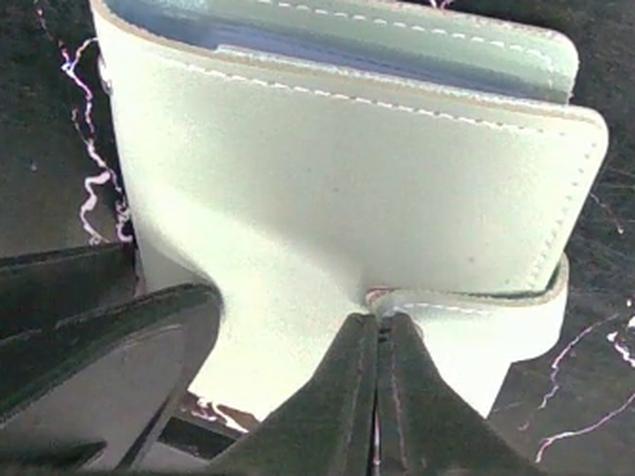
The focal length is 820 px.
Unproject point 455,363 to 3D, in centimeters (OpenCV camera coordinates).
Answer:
(2.8, 2.5, 16.2)

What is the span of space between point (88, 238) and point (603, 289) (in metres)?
0.11

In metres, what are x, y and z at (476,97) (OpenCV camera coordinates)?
(0.024, -0.021, 0.120)

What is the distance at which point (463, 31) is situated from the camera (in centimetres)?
12.1

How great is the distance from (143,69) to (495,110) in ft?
0.18

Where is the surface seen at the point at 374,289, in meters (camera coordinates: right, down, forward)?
(0.011, 0.010, 0.156)

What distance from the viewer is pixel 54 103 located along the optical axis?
0.16 meters

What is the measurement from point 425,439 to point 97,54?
9.5 centimetres

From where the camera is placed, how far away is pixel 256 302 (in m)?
0.17

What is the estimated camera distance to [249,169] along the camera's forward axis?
0.460ft

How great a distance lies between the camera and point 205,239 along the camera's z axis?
158mm

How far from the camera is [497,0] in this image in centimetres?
12.0

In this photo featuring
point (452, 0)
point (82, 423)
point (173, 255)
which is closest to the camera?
point (452, 0)

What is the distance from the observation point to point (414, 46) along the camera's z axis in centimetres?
12.6

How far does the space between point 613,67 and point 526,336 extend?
53 mm

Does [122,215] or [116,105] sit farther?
[122,215]

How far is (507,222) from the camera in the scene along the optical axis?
13.5 cm

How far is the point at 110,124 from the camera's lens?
16.0 cm

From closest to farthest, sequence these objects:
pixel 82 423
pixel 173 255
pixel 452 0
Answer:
pixel 452 0, pixel 82 423, pixel 173 255

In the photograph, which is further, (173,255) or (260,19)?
(173,255)

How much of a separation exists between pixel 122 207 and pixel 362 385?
0.09m

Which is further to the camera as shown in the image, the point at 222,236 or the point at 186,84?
the point at 222,236

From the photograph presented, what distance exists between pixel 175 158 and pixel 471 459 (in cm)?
8.1
